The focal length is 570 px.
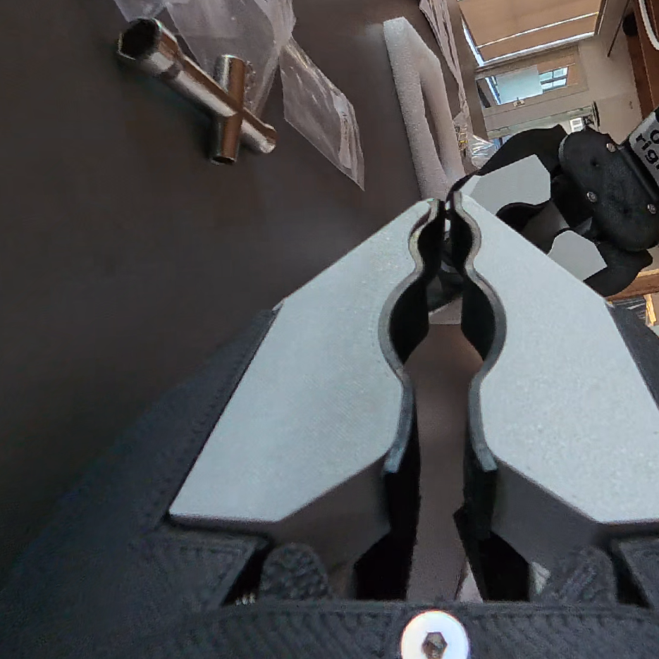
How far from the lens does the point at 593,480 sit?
0.07 metres

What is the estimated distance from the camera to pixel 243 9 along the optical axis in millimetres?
156

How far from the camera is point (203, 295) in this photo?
0.425 feet

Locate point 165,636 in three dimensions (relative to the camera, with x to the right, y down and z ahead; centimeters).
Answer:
(-1.3, 2.7, 6.0)

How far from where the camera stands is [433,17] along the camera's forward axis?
1.653ft

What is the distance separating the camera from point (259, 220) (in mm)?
155

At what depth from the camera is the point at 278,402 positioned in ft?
0.28

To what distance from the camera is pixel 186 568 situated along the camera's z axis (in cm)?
6.9

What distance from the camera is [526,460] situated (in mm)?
70

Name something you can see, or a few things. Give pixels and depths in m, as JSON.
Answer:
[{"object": "metal cross wrench", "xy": [207, 89], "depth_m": 0.127}]

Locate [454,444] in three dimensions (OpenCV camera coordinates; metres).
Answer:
(0.070, 0.058, 0.301)

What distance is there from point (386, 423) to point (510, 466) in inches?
0.68
